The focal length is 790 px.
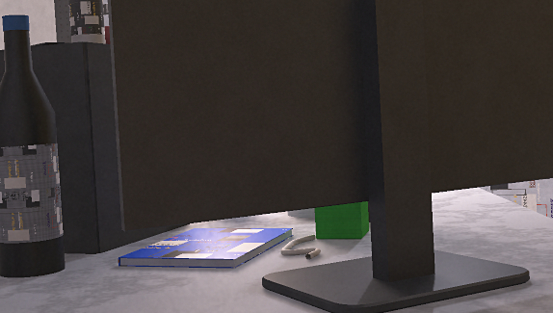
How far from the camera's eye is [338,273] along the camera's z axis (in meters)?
0.787

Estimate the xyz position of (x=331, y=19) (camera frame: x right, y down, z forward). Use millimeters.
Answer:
(51, -127, 733)

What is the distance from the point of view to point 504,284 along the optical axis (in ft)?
2.415

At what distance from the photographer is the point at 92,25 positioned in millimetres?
1062

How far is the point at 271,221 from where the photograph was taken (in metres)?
1.252

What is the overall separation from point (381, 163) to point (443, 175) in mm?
99

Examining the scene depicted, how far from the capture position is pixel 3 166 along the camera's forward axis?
2.933ft

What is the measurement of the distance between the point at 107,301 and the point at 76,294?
57mm

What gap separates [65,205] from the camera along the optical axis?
1.042 metres

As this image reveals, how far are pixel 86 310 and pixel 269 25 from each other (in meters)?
0.310

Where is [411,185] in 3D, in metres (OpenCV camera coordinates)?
(0.127, 0.027, 0.750)

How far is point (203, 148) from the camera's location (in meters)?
0.673

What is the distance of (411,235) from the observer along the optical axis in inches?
29.58

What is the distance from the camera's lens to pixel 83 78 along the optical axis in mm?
1017

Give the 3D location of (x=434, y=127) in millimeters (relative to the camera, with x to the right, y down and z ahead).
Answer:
(158, -29, 796)
